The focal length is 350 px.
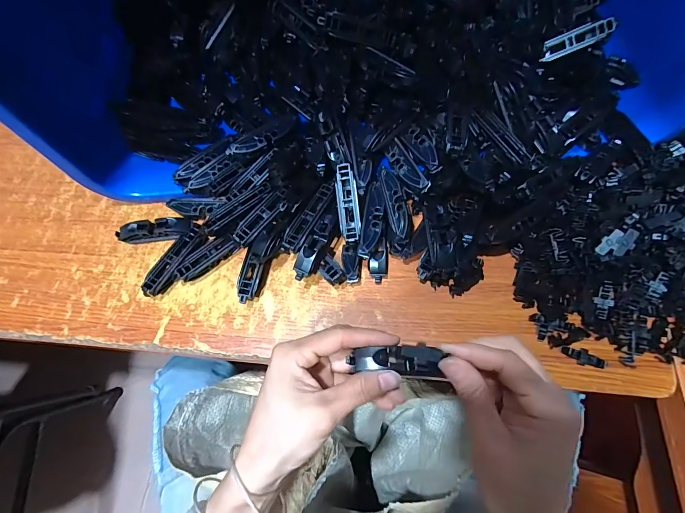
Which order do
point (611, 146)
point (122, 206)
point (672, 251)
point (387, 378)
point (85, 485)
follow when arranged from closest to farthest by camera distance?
1. point (387, 378)
2. point (672, 251)
3. point (611, 146)
4. point (122, 206)
5. point (85, 485)

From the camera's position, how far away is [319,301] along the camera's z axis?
1.088 ft

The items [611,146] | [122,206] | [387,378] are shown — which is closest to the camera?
[387,378]

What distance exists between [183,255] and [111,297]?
83 millimetres

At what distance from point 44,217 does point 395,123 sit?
1.289 ft

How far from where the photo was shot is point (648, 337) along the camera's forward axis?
0.977 feet

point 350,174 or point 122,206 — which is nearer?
point 350,174

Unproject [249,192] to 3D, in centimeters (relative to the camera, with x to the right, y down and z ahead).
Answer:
(-9.3, -6.4, 34.5)

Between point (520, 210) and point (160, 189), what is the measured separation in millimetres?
373

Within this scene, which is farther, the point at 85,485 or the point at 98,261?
the point at 85,485

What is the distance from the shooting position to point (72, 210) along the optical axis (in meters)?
0.385

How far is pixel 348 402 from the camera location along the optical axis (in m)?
0.213

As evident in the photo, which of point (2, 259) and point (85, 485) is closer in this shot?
point (2, 259)

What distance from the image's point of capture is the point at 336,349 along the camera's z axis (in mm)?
227

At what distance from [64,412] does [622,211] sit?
107.8 cm

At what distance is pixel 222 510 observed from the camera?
8.47 inches

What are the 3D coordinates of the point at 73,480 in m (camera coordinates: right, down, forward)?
(-0.630, 0.523, 0.807)

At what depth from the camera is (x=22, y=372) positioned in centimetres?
90.8

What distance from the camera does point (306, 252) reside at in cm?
31.3

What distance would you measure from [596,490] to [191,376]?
1.766 ft

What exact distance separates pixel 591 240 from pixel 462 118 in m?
0.161

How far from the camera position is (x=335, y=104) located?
36.8 cm

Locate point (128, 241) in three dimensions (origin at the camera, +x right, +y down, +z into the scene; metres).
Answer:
(-0.221, -0.016, 0.357)
